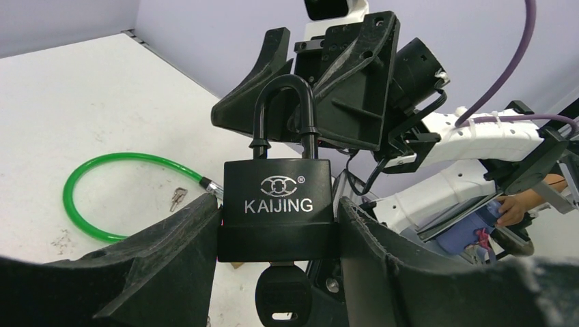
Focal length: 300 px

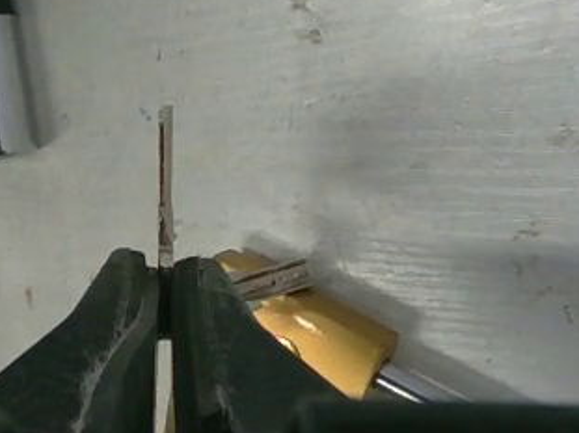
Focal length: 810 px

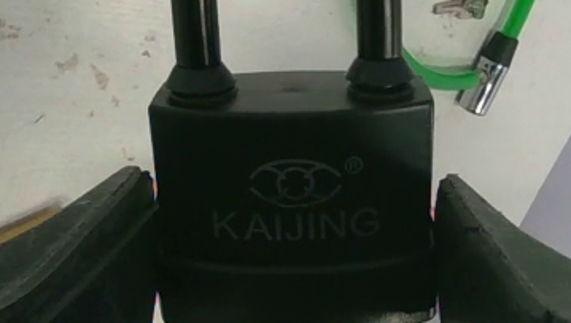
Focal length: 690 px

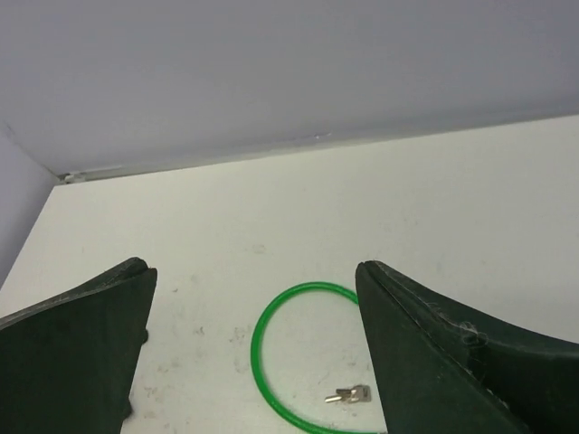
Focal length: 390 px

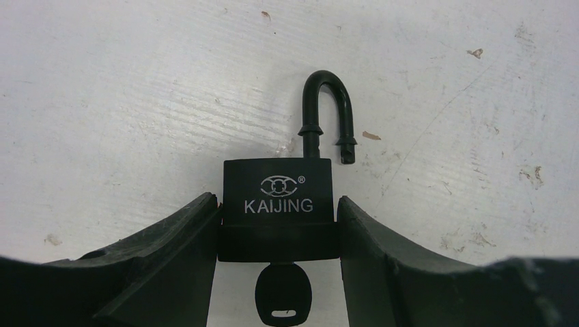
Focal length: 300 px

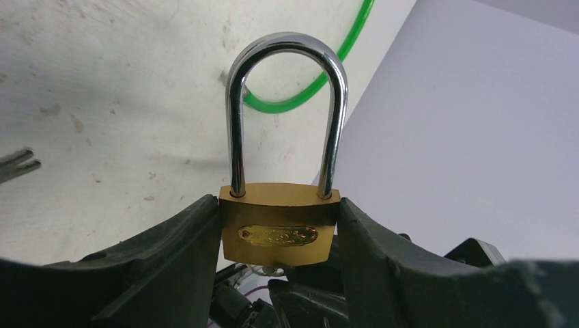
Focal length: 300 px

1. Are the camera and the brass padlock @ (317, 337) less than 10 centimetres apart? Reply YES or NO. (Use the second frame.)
NO.
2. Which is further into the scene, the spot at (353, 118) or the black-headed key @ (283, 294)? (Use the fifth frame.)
The spot at (353, 118).
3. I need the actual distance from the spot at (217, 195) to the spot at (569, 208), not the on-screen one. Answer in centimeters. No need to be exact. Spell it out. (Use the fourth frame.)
Fifty-five centimetres.
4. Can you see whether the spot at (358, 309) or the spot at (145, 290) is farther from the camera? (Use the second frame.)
The spot at (358, 309).
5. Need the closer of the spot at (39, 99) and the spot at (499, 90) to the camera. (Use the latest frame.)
The spot at (39, 99).
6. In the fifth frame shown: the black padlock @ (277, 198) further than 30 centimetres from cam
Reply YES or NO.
NO.
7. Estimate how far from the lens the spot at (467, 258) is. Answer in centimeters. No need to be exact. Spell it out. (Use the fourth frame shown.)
Fifty-four centimetres.
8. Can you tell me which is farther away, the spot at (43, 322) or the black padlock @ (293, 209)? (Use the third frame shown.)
The black padlock @ (293, 209).
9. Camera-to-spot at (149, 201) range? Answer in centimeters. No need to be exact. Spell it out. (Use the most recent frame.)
Twenty-five centimetres.
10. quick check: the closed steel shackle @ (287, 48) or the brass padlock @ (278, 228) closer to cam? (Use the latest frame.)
The closed steel shackle.
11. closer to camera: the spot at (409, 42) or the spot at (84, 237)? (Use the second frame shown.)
The spot at (409, 42).
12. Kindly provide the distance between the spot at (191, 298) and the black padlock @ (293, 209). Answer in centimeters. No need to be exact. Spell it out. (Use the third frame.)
Three centimetres.
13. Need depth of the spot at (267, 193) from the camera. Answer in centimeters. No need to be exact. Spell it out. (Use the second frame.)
Nineteen centimetres.
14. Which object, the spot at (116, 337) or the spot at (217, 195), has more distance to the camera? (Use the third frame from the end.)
The spot at (217, 195).
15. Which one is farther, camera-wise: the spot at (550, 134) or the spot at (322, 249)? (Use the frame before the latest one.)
The spot at (550, 134).
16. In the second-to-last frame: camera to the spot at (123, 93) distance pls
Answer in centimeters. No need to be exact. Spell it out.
Sixteen centimetres.
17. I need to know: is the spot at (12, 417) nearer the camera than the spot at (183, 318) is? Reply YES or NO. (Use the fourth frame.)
YES.
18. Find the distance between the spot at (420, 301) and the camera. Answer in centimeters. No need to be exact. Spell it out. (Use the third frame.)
Thirteen centimetres.
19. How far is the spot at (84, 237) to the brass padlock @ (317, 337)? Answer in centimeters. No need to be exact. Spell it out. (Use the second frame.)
Eight centimetres.
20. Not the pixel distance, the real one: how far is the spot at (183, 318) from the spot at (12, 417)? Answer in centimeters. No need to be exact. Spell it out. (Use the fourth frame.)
Fifty-nine centimetres.
